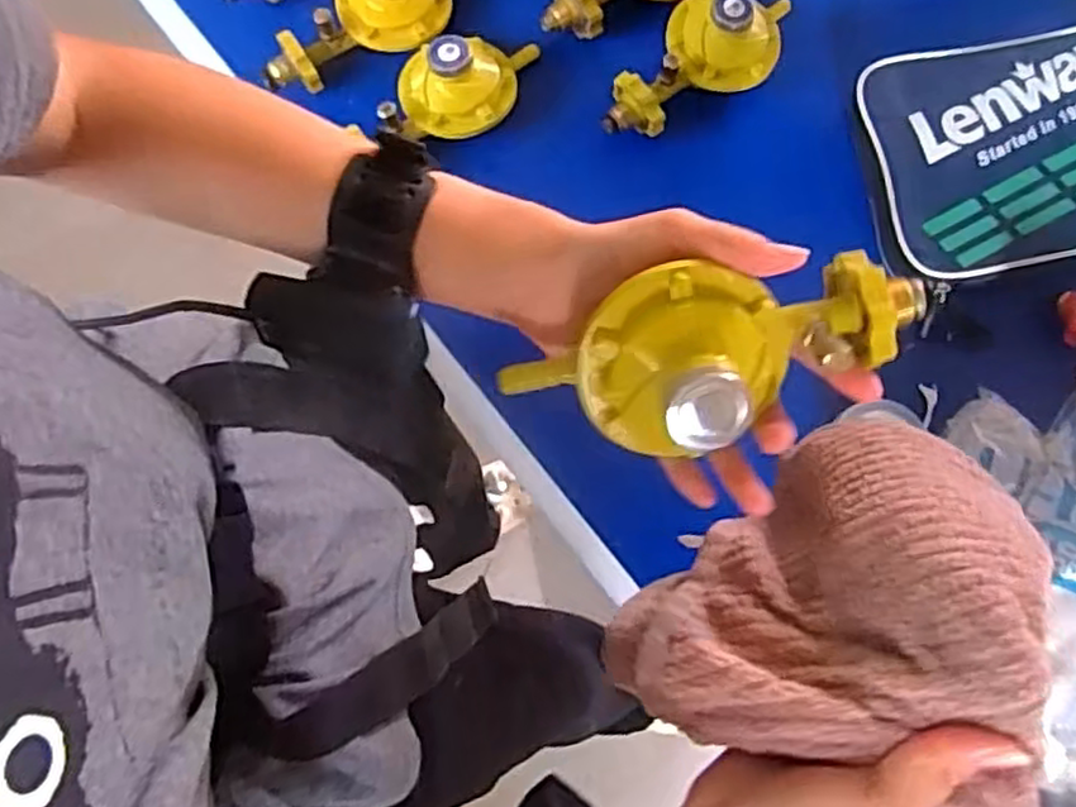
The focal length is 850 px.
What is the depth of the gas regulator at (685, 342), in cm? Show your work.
Opposite edges: (499, 390), (925, 291)
Physical size ≈ 17.2 cm
Size in the image = √((925 − 499)² + (390 − 291)²) = 437 px
Depth = focal length × physical size / size in the image = 850 × 17.2 / 437 = 33.5 cm
